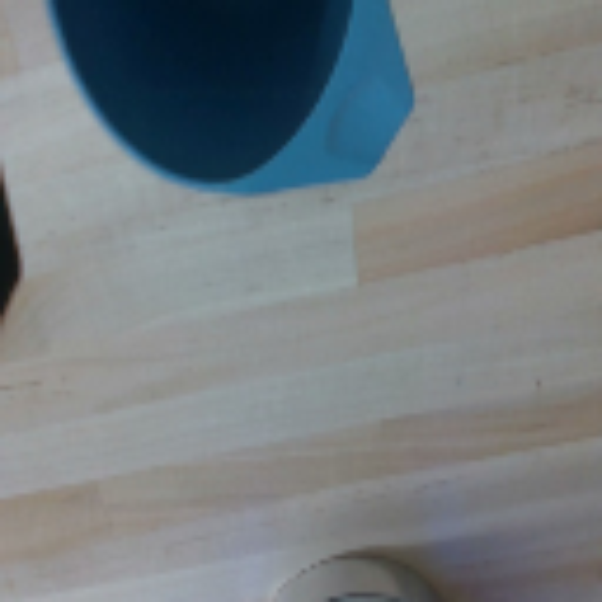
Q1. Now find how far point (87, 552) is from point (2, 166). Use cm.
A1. 19.8 cm.

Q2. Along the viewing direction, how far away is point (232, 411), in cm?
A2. 32.8 cm.

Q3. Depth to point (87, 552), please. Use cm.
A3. 37.4 cm.

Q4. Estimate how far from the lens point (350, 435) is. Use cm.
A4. 33.6 cm.

